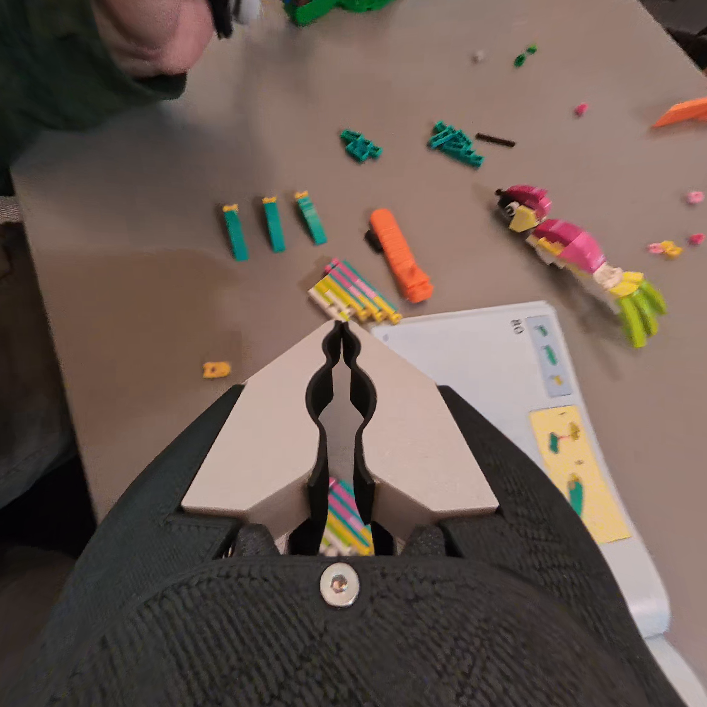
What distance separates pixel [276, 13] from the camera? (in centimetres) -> Approximately 28.4 cm
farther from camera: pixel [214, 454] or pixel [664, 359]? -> Pixel [664, 359]
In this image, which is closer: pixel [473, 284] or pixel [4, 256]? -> Pixel [473, 284]
